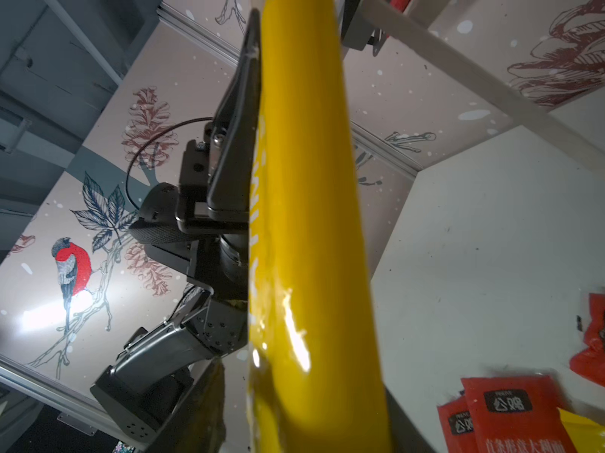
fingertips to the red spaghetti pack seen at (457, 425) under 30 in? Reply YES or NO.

YES

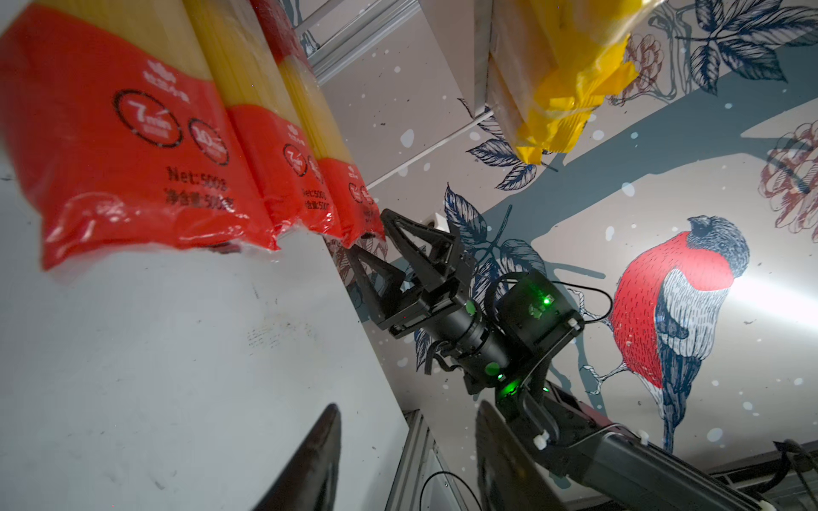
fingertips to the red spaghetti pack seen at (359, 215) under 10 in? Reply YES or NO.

YES

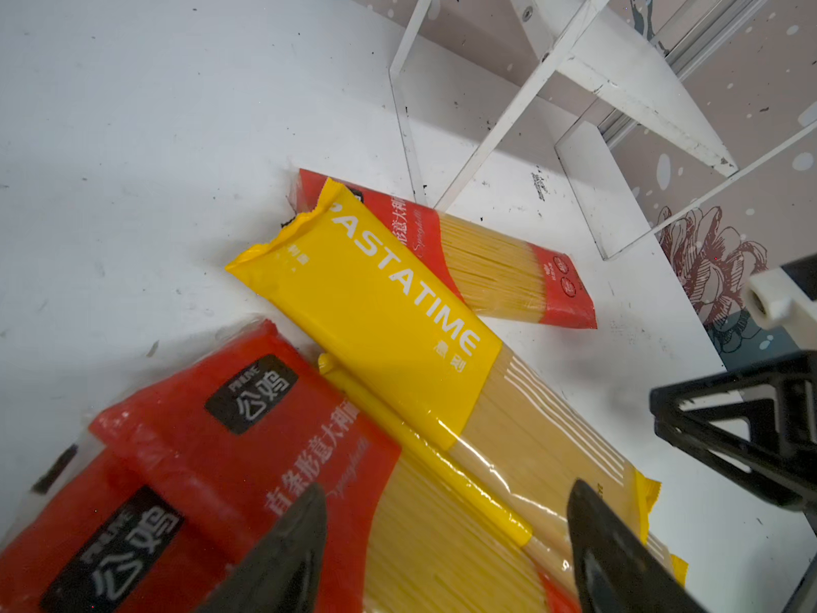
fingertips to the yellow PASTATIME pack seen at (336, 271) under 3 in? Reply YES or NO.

NO

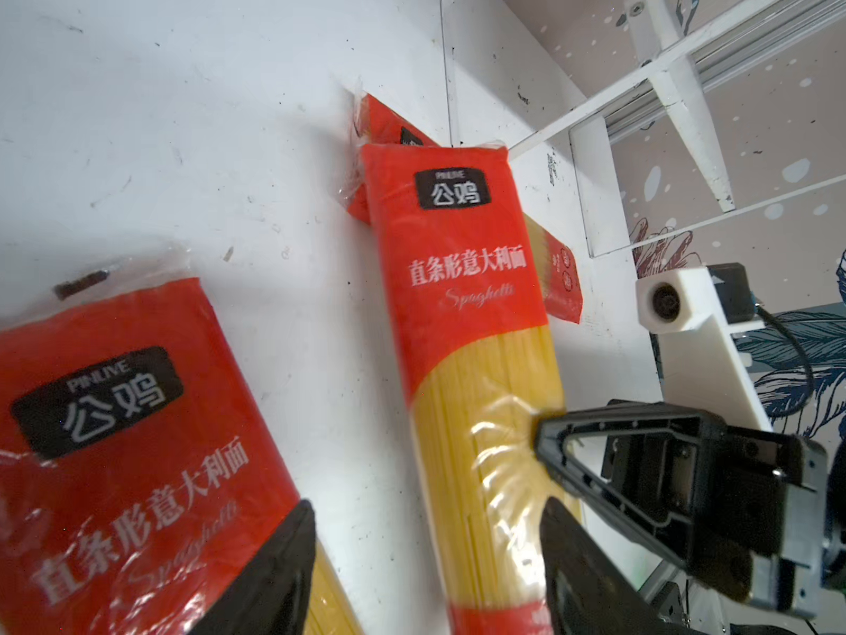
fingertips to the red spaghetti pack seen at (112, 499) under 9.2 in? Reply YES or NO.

YES

